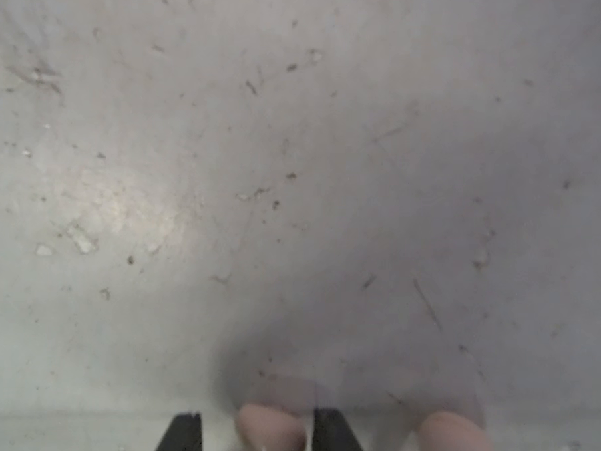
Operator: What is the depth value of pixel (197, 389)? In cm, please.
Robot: Approx. 10.9 centimetres
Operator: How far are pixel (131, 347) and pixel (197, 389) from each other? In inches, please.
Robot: Approx. 0.7 inches
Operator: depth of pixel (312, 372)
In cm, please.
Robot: Approx. 10.7 centimetres
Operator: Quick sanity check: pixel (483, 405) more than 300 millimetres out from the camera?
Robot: No
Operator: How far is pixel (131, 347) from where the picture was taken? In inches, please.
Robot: Approx. 4.2 inches
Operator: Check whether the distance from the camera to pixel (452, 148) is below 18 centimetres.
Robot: Yes
